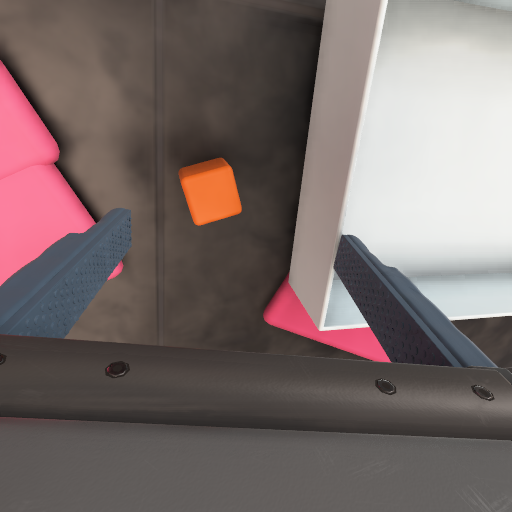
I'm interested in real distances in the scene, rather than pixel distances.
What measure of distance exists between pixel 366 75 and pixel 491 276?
0.281m

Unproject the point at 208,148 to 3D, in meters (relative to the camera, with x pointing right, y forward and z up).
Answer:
(-0.037, 0.261, 0.085)

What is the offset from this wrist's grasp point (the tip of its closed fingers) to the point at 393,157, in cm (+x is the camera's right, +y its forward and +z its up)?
(12.5, 6.6, 7.1)

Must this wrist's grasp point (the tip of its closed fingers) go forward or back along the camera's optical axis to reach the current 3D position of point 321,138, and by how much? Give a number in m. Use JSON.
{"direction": "forward", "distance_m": 0.024}

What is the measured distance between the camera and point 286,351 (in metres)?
0.380

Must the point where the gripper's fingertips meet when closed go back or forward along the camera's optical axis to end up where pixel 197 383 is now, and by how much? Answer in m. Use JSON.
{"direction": "back", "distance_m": 0.140}

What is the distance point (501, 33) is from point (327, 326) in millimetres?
257

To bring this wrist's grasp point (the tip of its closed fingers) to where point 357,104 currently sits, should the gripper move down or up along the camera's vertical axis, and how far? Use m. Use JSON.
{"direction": "up", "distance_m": 0.075}

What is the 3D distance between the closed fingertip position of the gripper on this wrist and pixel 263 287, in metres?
0.133

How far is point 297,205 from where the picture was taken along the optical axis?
11.91 inches

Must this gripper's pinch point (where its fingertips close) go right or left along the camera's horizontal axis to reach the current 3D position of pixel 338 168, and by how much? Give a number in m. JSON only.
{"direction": "right", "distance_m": 0.063}

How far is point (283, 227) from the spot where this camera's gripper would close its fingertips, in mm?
109

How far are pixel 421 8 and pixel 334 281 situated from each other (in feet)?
0.709

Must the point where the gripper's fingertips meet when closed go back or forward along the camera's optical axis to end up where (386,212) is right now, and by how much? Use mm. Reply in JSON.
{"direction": "forward", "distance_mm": 87}

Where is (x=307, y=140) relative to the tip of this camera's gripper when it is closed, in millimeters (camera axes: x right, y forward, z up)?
(51, 49, 79)

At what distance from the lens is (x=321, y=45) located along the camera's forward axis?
229 millimetres

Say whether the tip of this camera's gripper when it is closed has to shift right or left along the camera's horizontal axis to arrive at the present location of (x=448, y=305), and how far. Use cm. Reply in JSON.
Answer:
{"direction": "right", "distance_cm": 17.8}

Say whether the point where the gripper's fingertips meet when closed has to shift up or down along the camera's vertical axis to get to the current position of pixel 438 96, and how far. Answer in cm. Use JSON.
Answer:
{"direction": "up", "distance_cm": 11.5}

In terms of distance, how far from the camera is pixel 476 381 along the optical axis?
8.1 cm

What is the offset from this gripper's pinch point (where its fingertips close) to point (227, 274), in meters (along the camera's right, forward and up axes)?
(-0.016, 0.107, -0.028)
